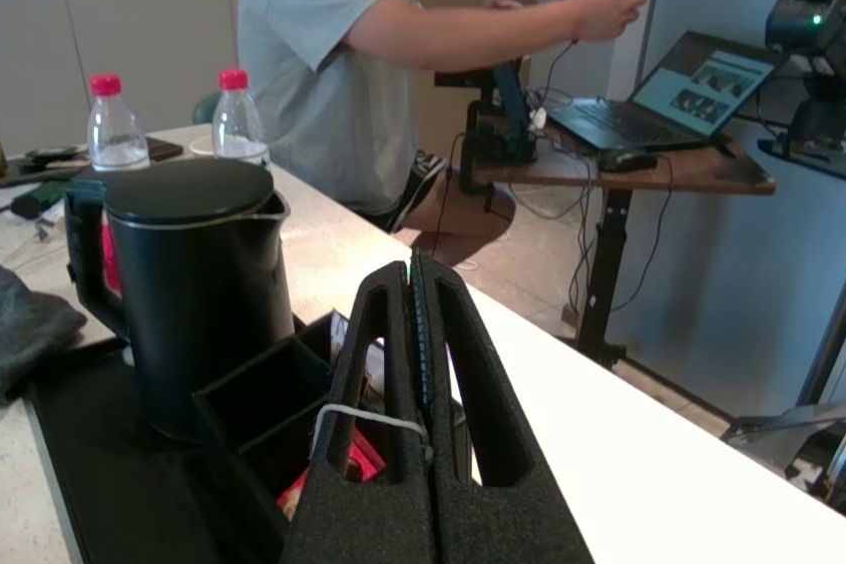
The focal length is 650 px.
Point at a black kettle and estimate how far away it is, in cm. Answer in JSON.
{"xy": [196, 210], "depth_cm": 41.9}
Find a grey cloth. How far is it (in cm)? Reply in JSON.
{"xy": [14, 324], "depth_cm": 60.8}
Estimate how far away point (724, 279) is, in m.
1.57
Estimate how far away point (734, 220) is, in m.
1.51
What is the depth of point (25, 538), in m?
0.43
